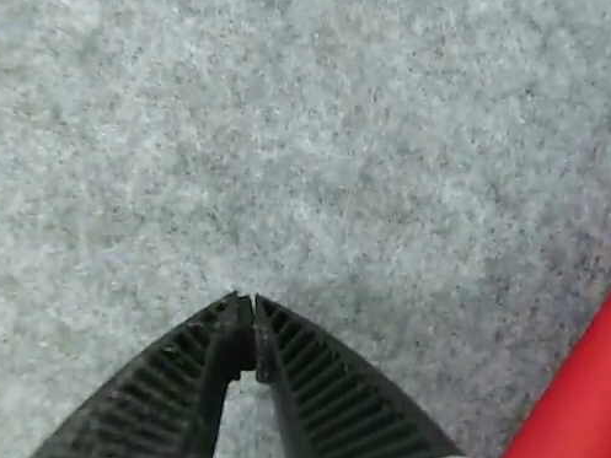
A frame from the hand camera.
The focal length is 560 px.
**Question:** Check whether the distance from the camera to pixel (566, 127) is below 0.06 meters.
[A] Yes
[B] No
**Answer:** B

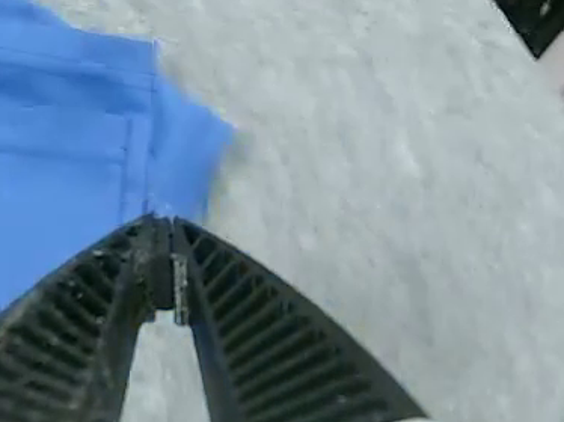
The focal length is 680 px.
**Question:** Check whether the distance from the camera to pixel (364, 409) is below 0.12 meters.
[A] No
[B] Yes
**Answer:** B

